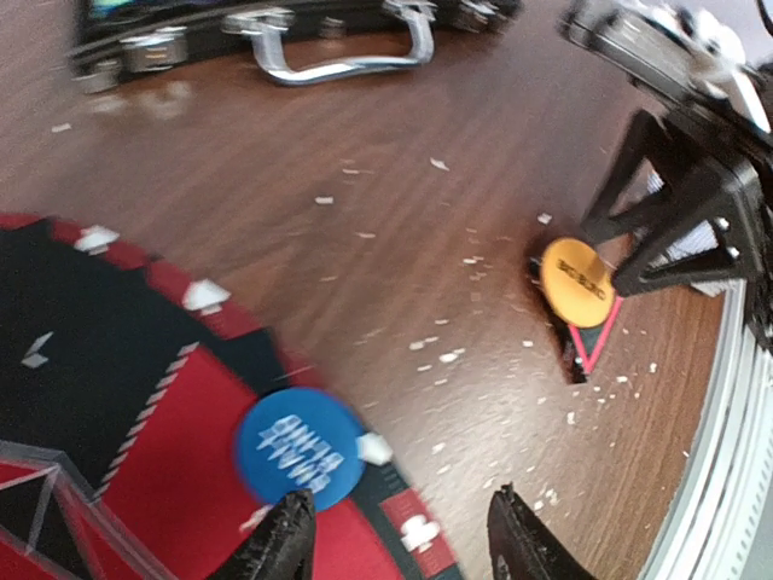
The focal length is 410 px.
For alignment with the orange BIG BLIND disc, the direction of travel is right.
Only counting the approach direction, the orange BIG BLIND disc is forward of the fingertip plane by 12 cm.
